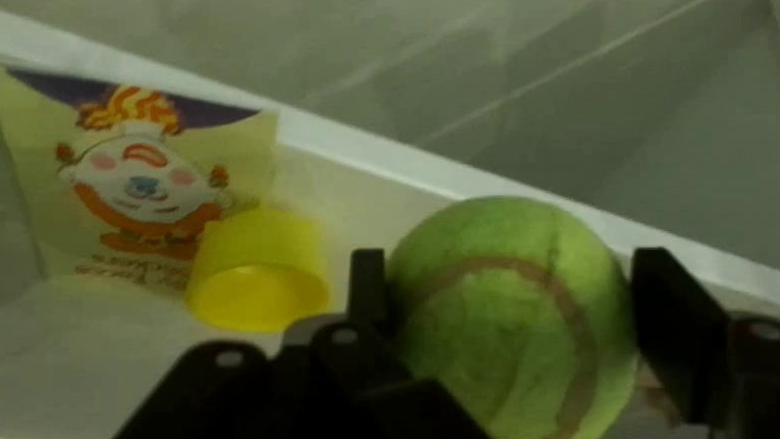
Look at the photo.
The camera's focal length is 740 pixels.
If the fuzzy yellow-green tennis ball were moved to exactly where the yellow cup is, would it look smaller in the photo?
yes
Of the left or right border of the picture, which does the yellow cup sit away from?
right
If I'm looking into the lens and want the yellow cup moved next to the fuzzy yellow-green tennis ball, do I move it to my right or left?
left
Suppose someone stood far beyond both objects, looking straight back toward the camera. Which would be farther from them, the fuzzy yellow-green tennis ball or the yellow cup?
the fuzzy yellow-green tennis ball
